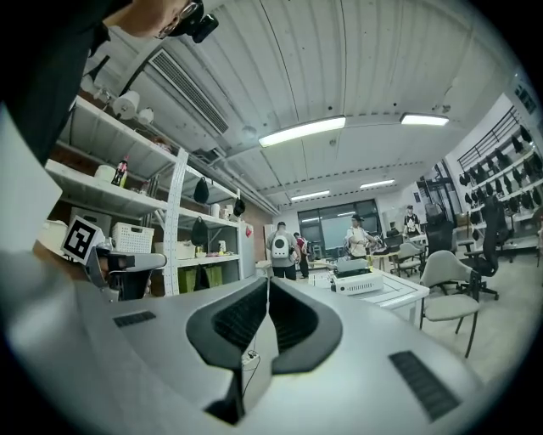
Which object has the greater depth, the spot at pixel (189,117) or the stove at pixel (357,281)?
spot at pixel (189,117)
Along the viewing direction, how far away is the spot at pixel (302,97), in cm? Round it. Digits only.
135
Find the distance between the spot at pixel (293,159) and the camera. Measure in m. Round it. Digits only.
2.72
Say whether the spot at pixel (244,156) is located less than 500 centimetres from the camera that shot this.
Yes.
